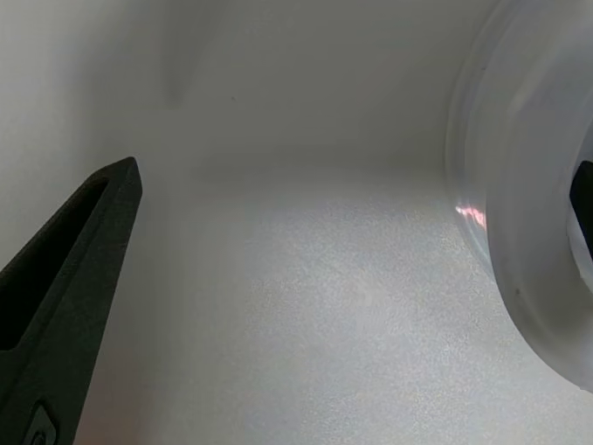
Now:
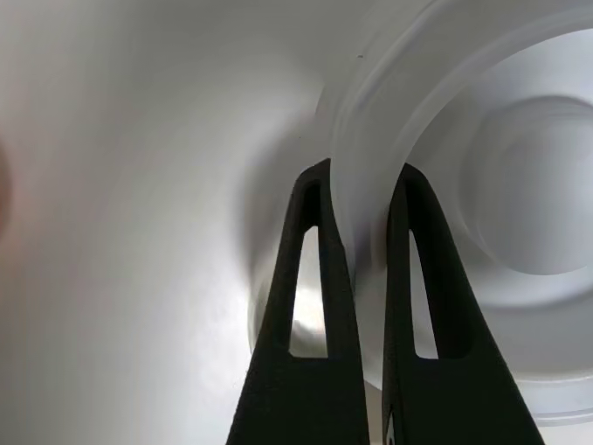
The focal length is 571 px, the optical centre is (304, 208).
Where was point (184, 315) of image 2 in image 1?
out of view
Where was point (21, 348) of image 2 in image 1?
out of view
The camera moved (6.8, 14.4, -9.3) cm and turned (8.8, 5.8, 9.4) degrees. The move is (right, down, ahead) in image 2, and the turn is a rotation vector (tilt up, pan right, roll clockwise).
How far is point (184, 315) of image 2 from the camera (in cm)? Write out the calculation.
In image 1: out of view, so can't triangulate
Depth: about 27.3 cm
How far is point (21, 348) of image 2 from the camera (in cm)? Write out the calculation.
In image 1: out of view, so can't triangulate
Depth: about 26.0 cm
